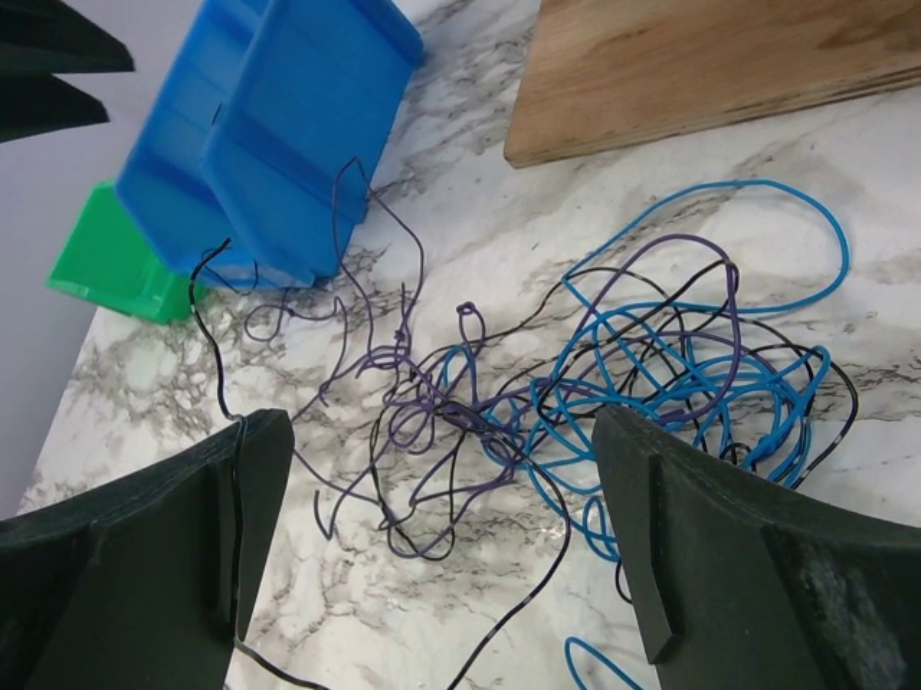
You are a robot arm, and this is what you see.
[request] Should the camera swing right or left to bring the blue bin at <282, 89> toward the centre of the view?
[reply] left
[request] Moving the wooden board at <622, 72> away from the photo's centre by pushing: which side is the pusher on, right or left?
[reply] left
